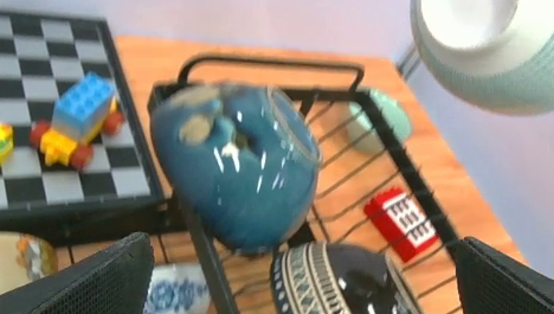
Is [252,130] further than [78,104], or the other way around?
[78,104]

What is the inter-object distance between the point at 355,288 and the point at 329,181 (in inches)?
19.12

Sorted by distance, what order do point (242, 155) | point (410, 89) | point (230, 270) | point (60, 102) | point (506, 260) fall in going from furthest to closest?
point (410, 89), point (230, 270), point (60, 102), point (242, 155), point (506, 260)

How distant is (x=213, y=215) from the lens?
292mm

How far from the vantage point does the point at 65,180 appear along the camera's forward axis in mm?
554

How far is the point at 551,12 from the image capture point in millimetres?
205

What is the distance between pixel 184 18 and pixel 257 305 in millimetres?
456

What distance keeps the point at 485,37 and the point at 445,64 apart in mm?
25

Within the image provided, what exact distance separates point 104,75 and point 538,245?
74.1cm

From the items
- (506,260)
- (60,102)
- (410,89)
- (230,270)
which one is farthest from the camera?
(410,89)

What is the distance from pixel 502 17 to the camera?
0.21m

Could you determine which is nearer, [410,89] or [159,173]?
[159,173]

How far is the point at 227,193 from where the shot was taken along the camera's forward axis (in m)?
0.29

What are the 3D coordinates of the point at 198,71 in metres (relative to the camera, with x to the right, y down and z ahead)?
(-0.118, -0.128, 0.787)

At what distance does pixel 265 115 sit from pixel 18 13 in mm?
527

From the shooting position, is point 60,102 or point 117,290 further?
point 60,102

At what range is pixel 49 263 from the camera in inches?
16.14

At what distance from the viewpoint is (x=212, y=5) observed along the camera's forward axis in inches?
31.28

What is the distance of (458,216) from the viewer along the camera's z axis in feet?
2.67

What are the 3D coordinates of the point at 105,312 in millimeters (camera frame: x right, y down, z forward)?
(-39, 36, 118)

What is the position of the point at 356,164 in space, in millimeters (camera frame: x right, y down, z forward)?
(126, 12, 797)

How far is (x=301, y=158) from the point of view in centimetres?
30.9

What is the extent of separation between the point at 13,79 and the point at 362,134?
48.8 centimetres
